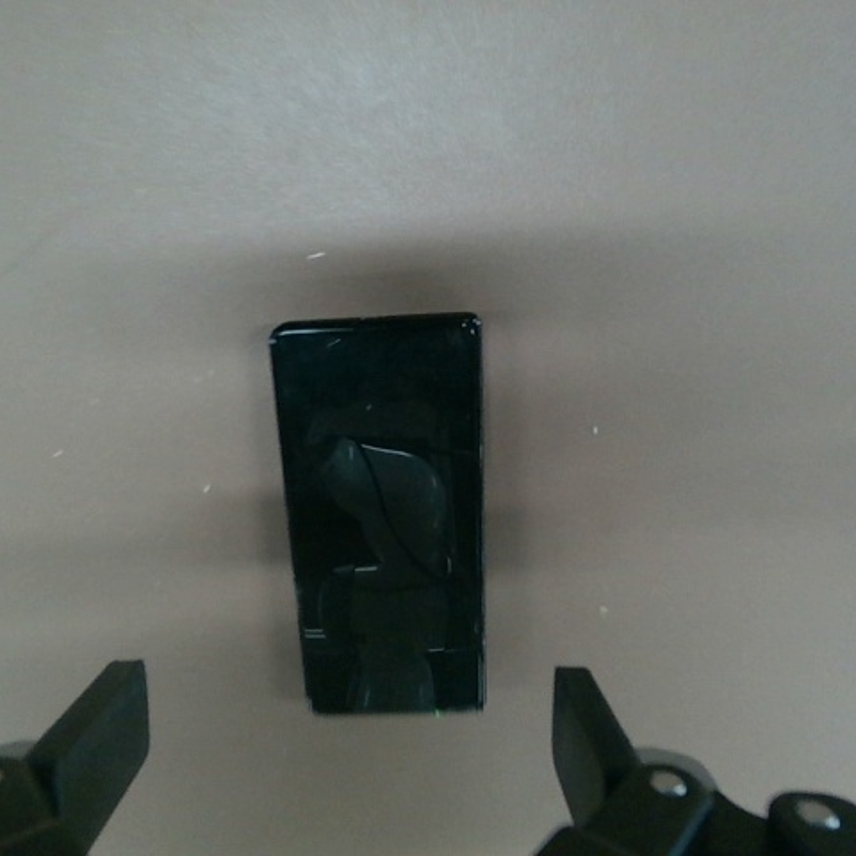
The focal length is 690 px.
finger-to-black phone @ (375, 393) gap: 10 centimetres
